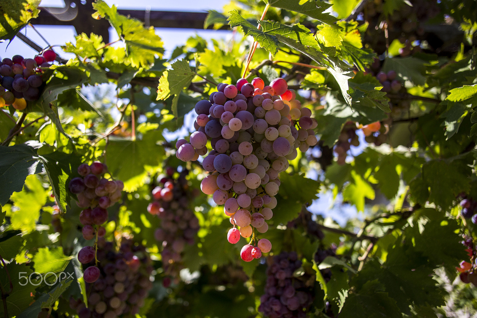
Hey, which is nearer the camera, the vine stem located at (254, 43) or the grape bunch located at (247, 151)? The grape bunch
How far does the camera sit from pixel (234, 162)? 334 mm
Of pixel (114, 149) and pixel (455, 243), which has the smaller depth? Pixel (455, 243)
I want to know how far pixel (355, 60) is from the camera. 400 mm
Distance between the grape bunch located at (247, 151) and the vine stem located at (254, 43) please 143 mm
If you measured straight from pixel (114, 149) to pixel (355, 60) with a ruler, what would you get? 418 mm
